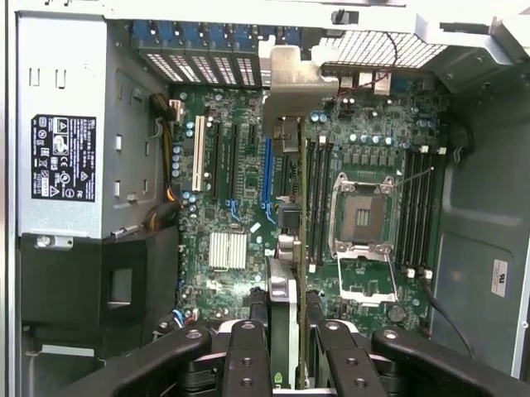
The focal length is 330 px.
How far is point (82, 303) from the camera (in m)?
0.26
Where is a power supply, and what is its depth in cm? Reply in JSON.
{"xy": [70, 150], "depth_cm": 24.7}
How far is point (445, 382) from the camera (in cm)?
8.3
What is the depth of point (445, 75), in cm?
32.0
